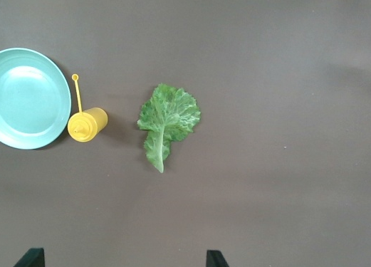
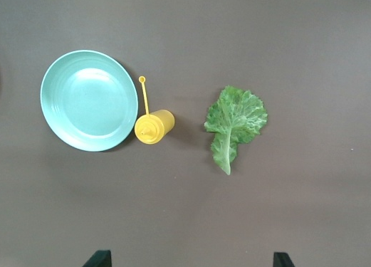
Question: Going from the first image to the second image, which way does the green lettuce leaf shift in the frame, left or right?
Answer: right

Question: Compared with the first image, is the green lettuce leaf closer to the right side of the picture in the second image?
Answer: yes

